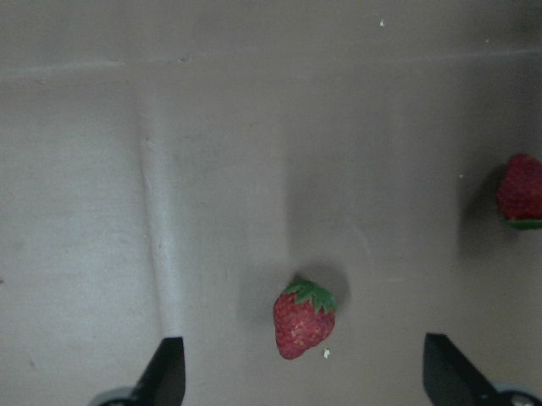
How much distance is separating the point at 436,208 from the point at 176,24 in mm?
167

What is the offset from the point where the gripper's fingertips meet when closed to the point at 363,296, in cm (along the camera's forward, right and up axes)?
(6.1, 3.9, 0.5)

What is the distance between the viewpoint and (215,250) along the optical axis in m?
0.218

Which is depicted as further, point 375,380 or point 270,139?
point 375,380

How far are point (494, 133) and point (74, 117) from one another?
0.726 feet

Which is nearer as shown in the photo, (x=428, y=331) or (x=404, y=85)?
(x=404, y=85)

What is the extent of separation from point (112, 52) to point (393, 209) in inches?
6.64

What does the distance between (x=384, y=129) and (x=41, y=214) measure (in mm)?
191

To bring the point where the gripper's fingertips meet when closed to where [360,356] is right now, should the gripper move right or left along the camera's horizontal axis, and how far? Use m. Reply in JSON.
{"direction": "right", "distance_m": 0.039}

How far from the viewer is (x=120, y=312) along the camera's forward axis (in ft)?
0.735

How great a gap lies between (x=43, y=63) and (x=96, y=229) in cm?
9.1

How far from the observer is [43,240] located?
21.8cm

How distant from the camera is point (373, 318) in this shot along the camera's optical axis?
8.80 inches

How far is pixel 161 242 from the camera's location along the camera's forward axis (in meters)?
0.218

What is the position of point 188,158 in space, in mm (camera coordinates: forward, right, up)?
(210, -45, 24)

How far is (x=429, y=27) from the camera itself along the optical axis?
199 mm

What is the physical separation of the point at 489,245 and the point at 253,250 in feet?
0.426

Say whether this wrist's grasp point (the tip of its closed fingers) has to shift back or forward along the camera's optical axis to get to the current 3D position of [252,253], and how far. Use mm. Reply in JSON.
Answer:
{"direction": "forward", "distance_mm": 58}

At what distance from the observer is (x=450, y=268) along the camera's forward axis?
0.717 feet

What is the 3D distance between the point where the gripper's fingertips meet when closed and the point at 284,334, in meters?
0.038

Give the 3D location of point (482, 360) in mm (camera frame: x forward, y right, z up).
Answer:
(227, 121, -91)

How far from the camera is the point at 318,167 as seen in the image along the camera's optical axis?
0.690ft

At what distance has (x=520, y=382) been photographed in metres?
0.229

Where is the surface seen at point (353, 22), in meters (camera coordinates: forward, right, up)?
(0.199, 0.041, 0.091)

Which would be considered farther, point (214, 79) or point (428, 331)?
point (428, 331)
